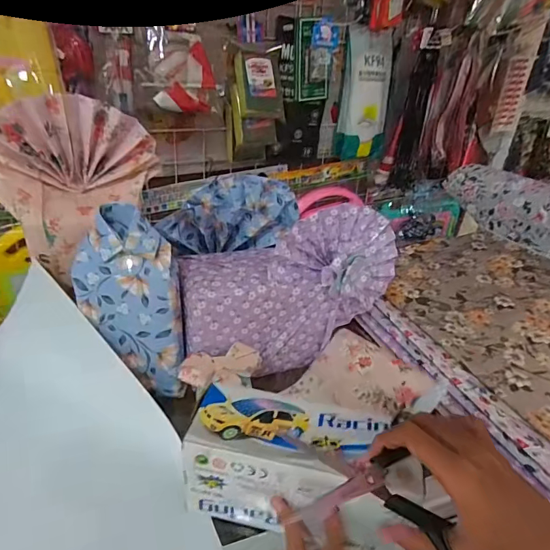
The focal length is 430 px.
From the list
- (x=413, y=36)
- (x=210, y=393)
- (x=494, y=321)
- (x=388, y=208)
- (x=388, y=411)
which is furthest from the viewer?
(x=388, y=208)

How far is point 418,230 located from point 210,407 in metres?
0.898

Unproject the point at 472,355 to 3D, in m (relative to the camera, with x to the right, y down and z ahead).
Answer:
(0.244, 0.100, 0.533)

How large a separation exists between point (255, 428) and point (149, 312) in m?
0.171

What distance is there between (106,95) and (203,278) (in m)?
0.380

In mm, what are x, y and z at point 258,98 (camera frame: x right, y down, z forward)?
(-27, -299, 732)

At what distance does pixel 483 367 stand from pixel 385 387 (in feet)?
0.434

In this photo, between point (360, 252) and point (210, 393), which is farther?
point (360, 252)

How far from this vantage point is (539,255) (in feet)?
2.439

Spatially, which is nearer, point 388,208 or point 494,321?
point 494,321

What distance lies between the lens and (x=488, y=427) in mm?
450

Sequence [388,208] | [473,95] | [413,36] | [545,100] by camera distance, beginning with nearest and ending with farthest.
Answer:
[413,36], [473,95], [388,208], [545,100]

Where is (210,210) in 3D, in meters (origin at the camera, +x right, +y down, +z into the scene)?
(-0.079, -0.079, 0.521)

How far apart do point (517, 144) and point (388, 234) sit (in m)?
1.297

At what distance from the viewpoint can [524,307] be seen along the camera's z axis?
60.8 centimetres

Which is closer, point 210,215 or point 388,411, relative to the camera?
point 388,411

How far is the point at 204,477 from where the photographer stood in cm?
36.3

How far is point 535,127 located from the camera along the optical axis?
4.864 feet

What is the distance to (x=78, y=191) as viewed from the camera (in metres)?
0.482

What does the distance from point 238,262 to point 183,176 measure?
38.5 cm

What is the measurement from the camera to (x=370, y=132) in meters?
0.909

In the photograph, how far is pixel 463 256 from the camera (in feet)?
2.417

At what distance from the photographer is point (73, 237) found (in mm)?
453
